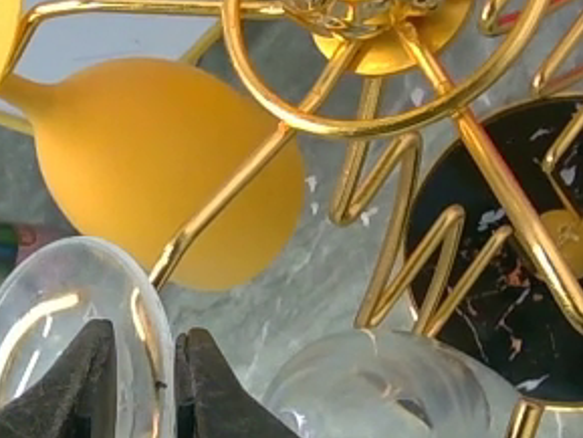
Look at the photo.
Say how much deeper the spot at 134,23 sits than the spot at 49,354. I need it in cm.
28.9 cm.
Need depth of the spot at 464,172 from the camera. I need it in cm.
42.5 cm.
Estimate the extra distance from the camera to the spot at 489,277 compared with the spot at 89,204. I need it in cm.
15.7 cm.
So how far away from us is the spot at 156,370 in this picture in cm?
15.0 cm.
Please give distance of the spot at 89,204 from the spot at 49,354. I need it in cm.
9.8 cm.
What distance is there between the spot at 156,370 and the spot at 299,410 in cm?
8.4 cm.
Depth reading at the spot at 299,410 in cm?
22.5 cm.
The spot at 134,23 and the spot at 464,172: distance in cm?
20.1 cm.
